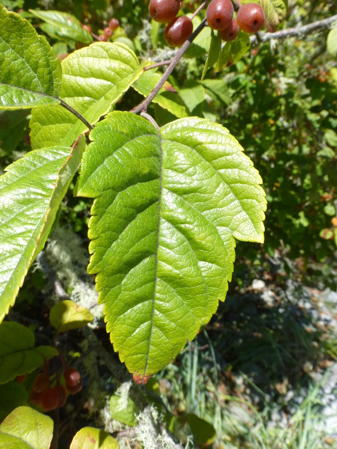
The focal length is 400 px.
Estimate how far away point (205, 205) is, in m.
0.117
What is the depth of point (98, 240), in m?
0.106
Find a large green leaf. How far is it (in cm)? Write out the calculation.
Location: (164, 228)
Edge pixels: (144, 379), (177, 120)
Size in the image = sqrt((177 - 144)**2 + (379 - 120)**2) = 261 px
Physical size ~ 7.4 cm
Distance from the camera = focal length * physical size / size in the image = 400 * 7.4 / 261 = 11.3 cm
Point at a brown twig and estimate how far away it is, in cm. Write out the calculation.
Location: (169, 70)
Edge pixels: (137, 113), (205, 18)
Size in the image = sqrt((205 - 137)**2 + (113 - 18)**2) = 117 px
Physical size ~ 3.8 cm
Distance from the camera = focal length * physical size / size in the image = 400 * 3.8 / 117 = 13.0 cm
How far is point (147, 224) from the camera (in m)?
0.114
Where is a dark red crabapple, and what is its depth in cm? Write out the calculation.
Location: (178, 30)
Edge pixels: (168, 44), (189, 18)
Size in the image = sqrt((189 - 168)**2 + (44 - 18)**2) = 33 px
Physical size ~ 1.3 cm
Distance from the camera = focal length * physical size / size in the image = 400 * 1.3 / 33 = 15.8 cm
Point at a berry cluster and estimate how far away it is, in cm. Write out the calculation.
Location: (55, 392)
Edge pixels: (30, 394), (81, 381)
Size in the image = sqrt((81 - 30)**2 + (394 - 381)**2) = 53 px
Physical size ~ 2.8 cm
Distance from the camera = focal length * physical size / size in the image = 400 * 2.8 / 53 = 21.1 cm
